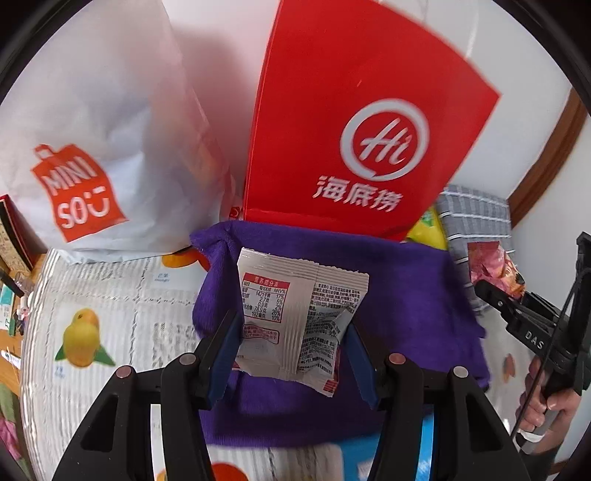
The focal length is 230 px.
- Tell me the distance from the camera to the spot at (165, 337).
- roughly 0.17m
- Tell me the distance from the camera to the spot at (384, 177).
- roughly 0.20m
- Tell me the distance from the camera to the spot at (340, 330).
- roughly 0.10m
